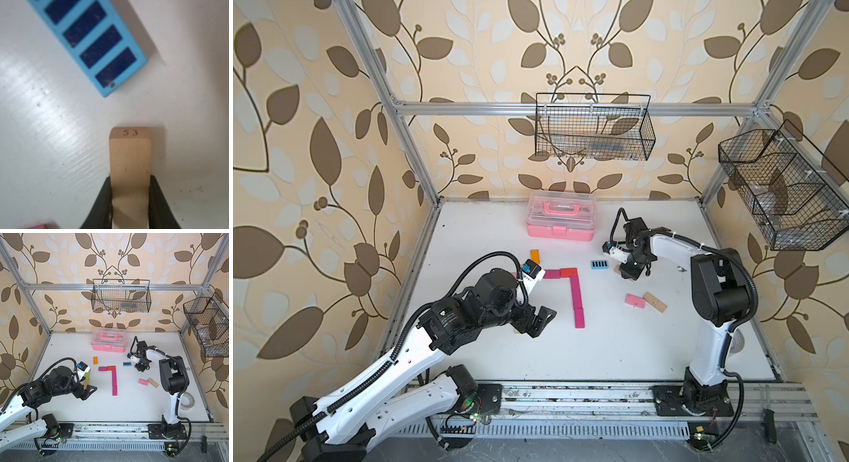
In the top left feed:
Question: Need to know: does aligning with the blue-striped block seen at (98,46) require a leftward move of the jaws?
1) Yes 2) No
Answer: 1

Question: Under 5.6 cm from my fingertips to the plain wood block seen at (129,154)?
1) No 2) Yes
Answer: 2

